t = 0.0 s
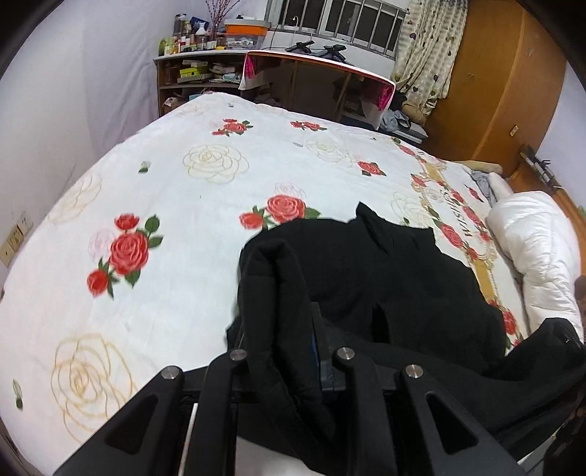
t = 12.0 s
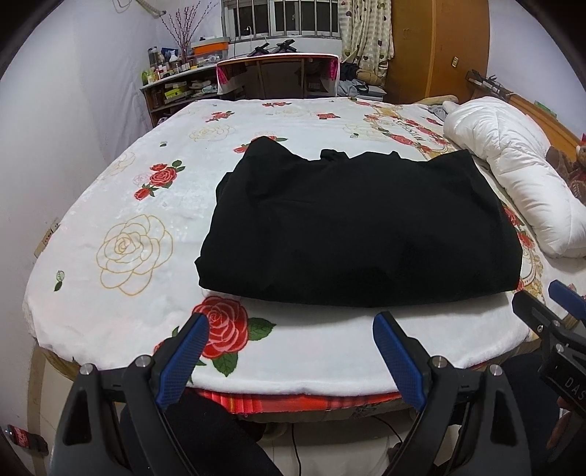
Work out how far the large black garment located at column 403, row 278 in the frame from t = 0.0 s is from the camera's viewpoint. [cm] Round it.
38 cm, roughly.
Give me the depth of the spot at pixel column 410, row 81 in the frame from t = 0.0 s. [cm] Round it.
The spot at pixel column 410, row 81 in the frame from t = 0.0 s sits about 121 cm away.
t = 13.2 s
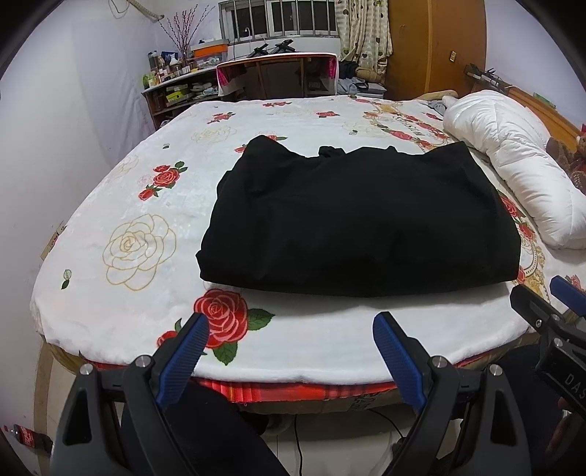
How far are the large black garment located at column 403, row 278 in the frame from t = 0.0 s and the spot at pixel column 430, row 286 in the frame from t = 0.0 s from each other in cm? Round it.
Somewhere around 7 cm.
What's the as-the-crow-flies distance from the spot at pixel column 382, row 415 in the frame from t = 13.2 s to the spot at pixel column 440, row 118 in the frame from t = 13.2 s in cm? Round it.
About 153 cm.
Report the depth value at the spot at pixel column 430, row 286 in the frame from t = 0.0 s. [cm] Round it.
The spot at pixel column 430, row 286 in the frame from t = 0.0 s sits about 38 cm away.
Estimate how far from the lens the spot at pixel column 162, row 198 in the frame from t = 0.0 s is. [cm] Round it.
About 43 cm.
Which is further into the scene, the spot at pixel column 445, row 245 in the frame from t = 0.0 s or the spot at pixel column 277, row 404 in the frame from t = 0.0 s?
I'd go with the spot at pixel column 445, row 245 in the frame from t = 0.0 s.
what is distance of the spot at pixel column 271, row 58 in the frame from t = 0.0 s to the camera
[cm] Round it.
I'd say 114 cm.
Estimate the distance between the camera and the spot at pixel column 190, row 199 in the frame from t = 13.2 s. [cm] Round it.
48 cm or so.
